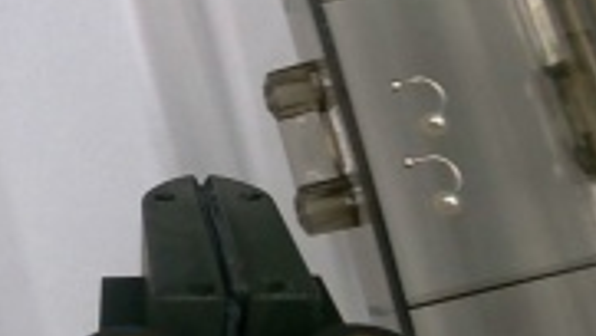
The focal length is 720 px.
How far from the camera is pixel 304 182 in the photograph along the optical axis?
6.22 inches

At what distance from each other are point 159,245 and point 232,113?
0.113 meters

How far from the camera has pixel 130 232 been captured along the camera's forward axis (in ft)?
0.613

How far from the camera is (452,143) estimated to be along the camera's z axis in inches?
8.13

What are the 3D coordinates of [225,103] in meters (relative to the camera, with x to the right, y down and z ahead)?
(-0.020, -0.018, 0.197)

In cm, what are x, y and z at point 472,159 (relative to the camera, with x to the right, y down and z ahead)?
(4.5, -0.2, 20.7)

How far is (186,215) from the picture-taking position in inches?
3.73

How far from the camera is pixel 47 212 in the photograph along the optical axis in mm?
183

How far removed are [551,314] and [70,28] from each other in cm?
14.9

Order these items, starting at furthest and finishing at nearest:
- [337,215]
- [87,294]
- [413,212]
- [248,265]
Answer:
[413,212] → [87,294] → [337,215] → [248,265]

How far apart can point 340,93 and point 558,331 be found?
0.318 ft

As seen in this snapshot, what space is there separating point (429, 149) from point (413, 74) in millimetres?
21

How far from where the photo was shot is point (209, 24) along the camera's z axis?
200 millimetres

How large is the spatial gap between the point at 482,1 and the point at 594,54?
34 millimetres

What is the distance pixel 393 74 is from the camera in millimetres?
207

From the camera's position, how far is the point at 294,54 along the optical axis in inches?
8.00

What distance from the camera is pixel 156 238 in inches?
3.46

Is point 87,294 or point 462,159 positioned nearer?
point 87,294

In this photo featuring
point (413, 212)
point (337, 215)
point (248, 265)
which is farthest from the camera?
point (413, 212)

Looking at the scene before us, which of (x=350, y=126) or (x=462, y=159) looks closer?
(x=350, y=126)

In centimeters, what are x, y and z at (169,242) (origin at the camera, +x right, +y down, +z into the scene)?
(-1.6, 0.9, 8.7)

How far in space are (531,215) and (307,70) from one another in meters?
0.087
